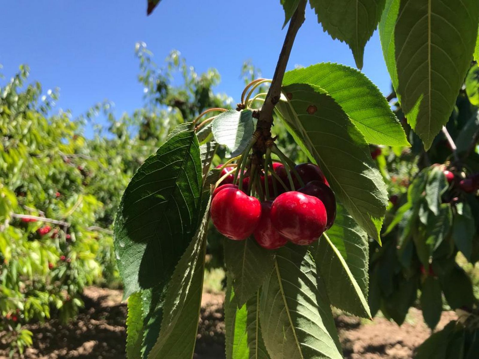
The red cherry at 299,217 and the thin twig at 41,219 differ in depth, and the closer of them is the red cherry.
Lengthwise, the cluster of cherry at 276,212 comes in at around 5.8cm.
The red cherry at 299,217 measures 2.7cm across.
